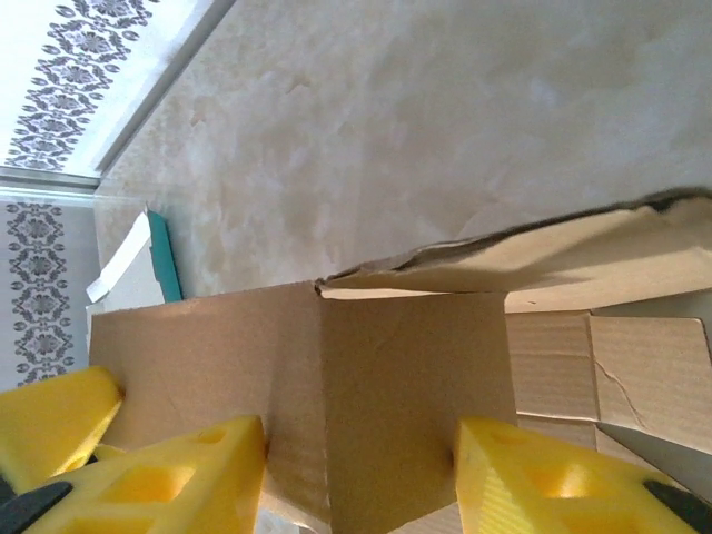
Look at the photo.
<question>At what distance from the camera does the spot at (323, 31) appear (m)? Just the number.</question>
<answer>0.298</answer>
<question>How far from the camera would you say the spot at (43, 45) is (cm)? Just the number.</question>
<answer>42.9</answer>
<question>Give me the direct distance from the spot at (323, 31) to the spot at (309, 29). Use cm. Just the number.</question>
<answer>1.6</answer>
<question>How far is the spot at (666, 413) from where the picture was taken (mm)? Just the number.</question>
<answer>169</answer>
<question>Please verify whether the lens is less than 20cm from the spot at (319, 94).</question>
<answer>No.</answer>
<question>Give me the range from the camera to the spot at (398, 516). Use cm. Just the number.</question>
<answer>8.6</answer>
